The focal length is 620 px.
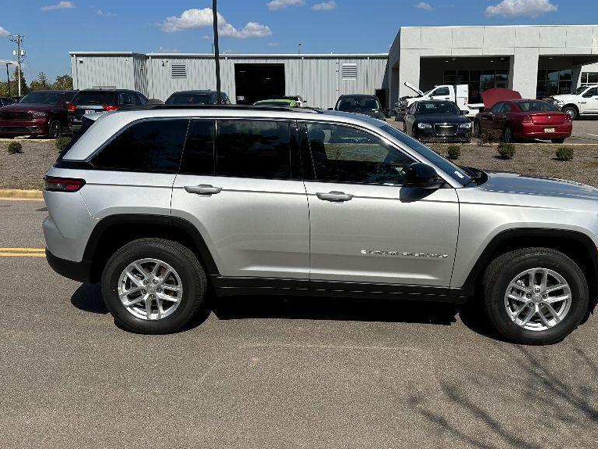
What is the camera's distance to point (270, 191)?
15.7 feet

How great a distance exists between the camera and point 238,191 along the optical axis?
4.83 meters

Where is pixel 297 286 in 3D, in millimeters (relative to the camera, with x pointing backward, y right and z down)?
(-4934, -10, 495)

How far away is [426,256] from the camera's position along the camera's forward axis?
468 centimetres

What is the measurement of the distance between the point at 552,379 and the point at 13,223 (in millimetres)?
8768

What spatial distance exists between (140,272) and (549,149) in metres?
15.1

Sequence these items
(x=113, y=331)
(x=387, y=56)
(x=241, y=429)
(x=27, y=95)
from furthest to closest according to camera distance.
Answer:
1. (x=387, y=56)
2. (x=27, y=95)
3. (x=113, y=331)
4. (x=241, y=429)

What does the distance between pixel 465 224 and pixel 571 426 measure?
5.34 ft

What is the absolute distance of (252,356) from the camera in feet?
15.3

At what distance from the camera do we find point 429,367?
4.40 meters

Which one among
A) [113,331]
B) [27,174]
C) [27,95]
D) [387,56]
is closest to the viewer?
[113,331]

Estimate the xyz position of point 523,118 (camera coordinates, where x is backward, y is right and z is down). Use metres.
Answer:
(-19.17, 7.11, -3.36)

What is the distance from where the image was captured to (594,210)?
461cm

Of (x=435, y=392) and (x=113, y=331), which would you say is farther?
(x=113, y=331)

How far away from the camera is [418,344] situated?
482cm

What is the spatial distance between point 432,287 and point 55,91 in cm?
2068

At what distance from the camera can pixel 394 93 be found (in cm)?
4824

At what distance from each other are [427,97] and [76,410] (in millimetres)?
31529

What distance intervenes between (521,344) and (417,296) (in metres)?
0.92

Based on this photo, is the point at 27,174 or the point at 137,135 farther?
the point at 27,174

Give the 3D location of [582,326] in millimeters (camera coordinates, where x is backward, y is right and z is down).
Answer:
(-5194, 2449, 881)

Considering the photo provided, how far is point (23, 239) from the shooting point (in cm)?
879

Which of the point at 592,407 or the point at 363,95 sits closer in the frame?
the point at 592,407
